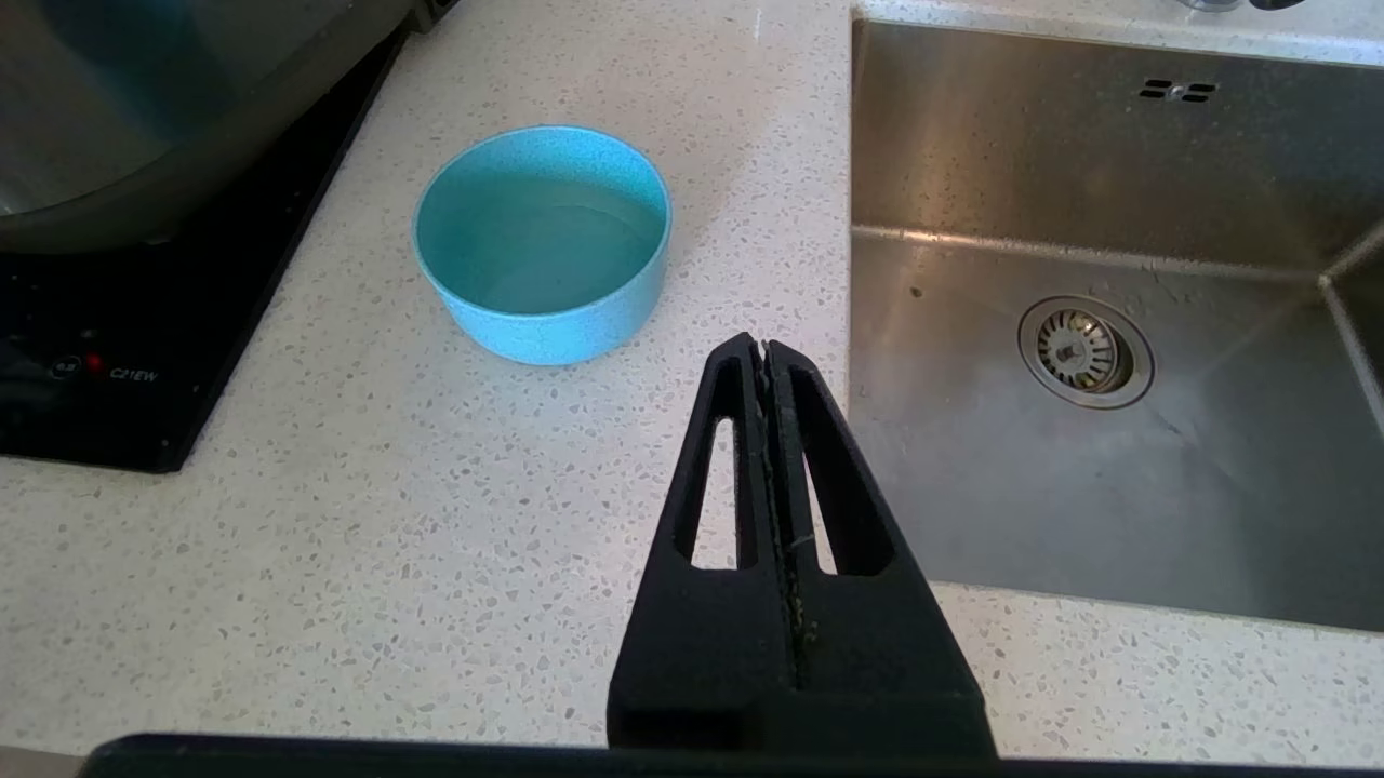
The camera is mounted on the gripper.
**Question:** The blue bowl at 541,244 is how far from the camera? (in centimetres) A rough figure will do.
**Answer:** ~34 cm

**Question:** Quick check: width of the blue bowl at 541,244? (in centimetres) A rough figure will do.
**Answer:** ~11 cm

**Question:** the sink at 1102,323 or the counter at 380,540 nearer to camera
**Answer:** the counter

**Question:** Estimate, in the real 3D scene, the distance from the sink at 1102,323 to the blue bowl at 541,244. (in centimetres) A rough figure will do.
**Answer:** ~40 cm

